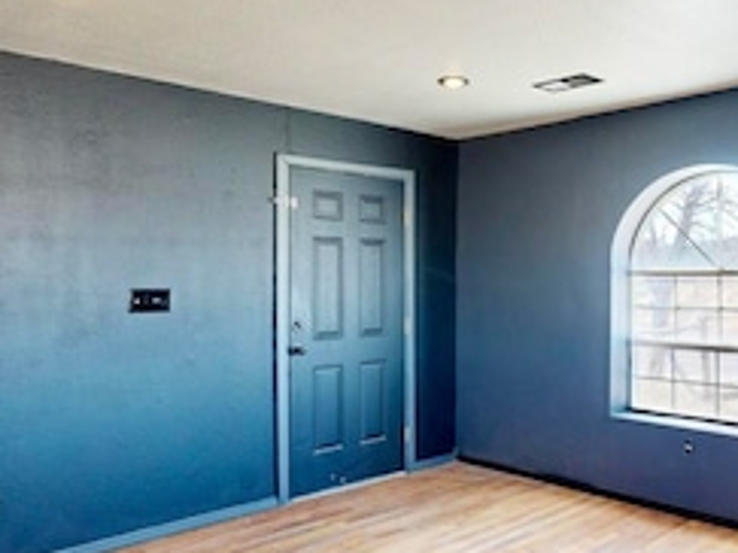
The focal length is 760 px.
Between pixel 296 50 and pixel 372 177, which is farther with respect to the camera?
pixel 372 177

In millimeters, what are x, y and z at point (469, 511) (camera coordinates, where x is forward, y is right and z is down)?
(4232, 588, 1316)

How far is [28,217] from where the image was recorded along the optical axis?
375cm

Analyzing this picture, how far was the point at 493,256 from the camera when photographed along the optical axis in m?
5.15

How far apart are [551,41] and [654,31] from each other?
0.42 meters

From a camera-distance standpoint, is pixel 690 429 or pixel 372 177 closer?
pixel 690 429

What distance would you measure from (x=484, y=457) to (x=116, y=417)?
2.45 m

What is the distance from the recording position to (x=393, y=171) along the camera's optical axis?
16.6 ft

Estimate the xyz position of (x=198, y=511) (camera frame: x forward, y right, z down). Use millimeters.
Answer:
(4220, -855, 1240)

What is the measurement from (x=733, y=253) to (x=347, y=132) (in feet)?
7.98

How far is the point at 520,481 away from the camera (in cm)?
483

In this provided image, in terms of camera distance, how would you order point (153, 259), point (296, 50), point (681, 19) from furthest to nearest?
point (153, 259), point (296, 50), point (681, 19)

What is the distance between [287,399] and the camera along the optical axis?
4.54 metres

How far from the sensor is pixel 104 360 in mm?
3939

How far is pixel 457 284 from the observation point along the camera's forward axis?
17.8 feet

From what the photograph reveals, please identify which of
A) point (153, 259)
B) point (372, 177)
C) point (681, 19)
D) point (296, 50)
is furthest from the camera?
point (372, 177)

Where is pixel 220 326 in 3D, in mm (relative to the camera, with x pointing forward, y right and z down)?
(4307, -764, 269)

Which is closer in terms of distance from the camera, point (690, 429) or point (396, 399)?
point (690, 429)

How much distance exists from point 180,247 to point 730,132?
294 centimetres

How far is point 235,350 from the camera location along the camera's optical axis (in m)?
4.35

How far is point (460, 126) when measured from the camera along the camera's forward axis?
4962 mm

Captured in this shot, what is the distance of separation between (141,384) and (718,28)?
3.16m

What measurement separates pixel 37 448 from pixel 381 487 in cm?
198
